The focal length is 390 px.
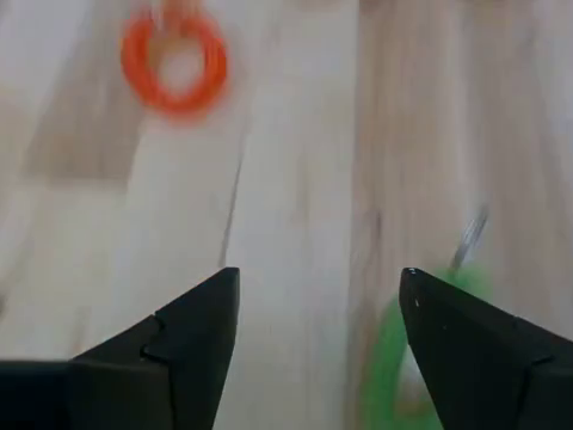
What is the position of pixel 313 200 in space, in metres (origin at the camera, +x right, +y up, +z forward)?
(0.010, 0.006, 0.146)

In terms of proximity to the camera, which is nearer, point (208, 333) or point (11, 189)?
point (208, 333)

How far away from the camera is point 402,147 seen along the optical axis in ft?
0.502

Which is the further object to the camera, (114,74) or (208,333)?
(114,74)

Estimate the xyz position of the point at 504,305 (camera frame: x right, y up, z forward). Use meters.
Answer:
(0.072, -0.030, 0.128)

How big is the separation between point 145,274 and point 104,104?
80 millimetres

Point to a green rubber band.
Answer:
[412,358]

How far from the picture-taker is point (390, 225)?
0.462 feet

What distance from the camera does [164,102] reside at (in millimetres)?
162

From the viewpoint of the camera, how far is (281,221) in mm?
143

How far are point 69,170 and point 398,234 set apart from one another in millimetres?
131

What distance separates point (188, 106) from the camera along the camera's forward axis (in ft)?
0.530

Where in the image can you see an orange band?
[174,61]

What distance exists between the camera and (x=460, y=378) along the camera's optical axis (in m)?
0.076

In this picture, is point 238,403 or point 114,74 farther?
point 114,74

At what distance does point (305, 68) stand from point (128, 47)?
3.06 inches

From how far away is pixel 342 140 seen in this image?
0.510 ft

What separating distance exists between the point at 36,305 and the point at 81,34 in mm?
129

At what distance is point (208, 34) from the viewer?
0.169 metres
